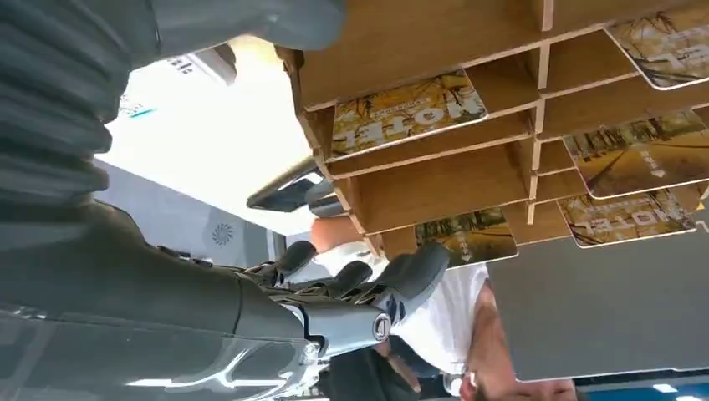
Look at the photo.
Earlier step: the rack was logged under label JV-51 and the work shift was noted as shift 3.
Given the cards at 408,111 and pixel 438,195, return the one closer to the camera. the cards at 408,111
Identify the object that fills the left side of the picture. It is a dark grey robotic hand and arm.
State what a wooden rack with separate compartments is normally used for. It is normally used for holding and sorting items in separate slots.
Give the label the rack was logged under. The rack was logged under label JV-51.
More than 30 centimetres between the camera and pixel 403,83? no
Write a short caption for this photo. A robotic hand reaches beside a wooden rack holding printed cards, with a person in a white top in the background.
